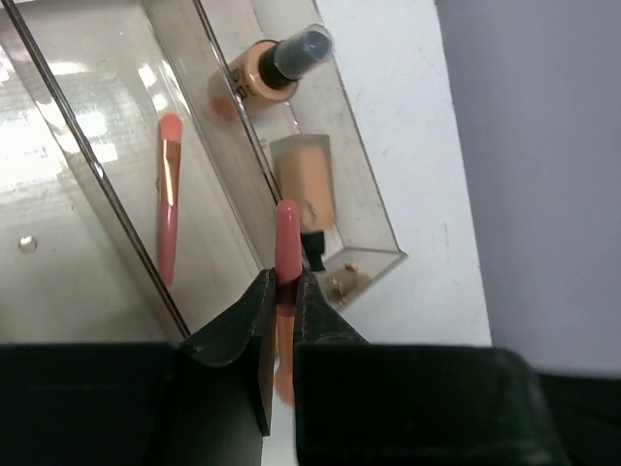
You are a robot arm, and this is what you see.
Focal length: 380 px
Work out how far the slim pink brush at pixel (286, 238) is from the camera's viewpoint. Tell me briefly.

Depth: 132 mm.

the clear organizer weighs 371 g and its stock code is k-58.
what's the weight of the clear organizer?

the clear organizer weighs 371 g.

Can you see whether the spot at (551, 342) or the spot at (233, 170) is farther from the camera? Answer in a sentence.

That's the spot at (551, 342).

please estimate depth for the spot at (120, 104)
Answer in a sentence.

I'd say 225 mm.

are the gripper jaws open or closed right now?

closed around a pink handle

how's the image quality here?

it's a bit soft and grainy, with bright reflections on the left side.

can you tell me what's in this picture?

a black gripper holds a pink-handled brush over a clear organizer containing another pink brush and two small bottles of beige liquid, on a white surface.

